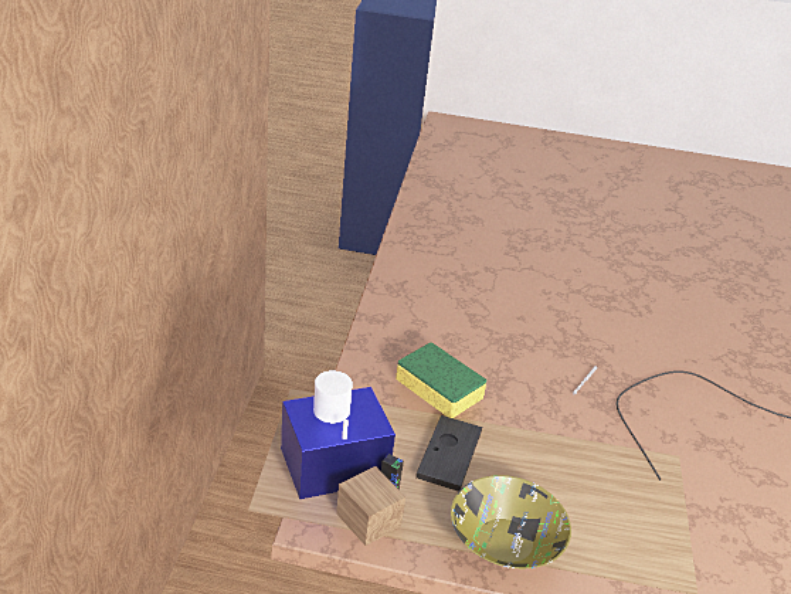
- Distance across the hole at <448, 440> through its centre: 0.9 in
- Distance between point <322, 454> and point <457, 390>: 9.2 in
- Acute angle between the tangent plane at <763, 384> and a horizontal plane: 0°
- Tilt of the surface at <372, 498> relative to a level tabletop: 0°
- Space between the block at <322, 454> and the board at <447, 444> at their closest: 1.3 in
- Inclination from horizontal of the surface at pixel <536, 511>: 45°
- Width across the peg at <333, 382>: 1.6 in
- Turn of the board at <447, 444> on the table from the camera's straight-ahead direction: 14°
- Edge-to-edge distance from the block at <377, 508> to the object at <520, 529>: 2.0 in
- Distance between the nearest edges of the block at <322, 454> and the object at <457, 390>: 4.0 in
